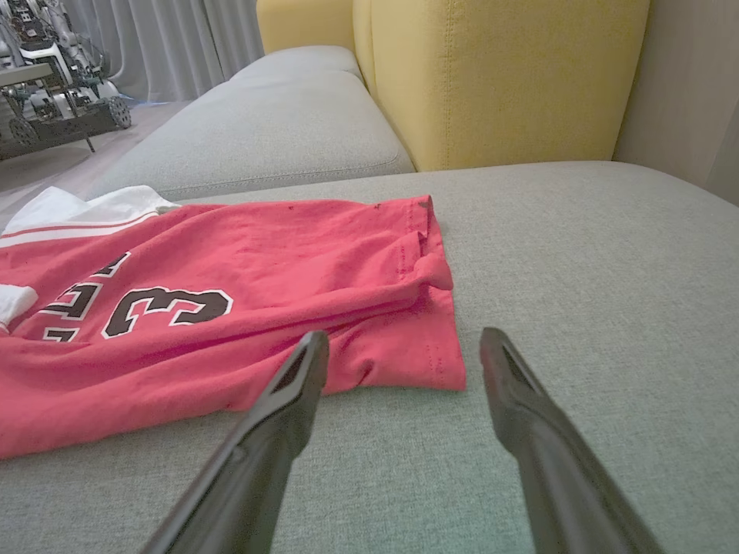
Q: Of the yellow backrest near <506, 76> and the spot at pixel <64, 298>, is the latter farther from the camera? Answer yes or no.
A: no
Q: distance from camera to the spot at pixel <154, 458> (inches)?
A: 7.1 inches
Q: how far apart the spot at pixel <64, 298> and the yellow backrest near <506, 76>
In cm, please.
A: 54.8 centimeters
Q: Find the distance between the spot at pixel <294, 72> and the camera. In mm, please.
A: 1425 millimeters
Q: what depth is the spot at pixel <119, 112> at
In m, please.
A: 2.715 meters
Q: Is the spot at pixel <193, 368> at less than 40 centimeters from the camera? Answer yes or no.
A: yes
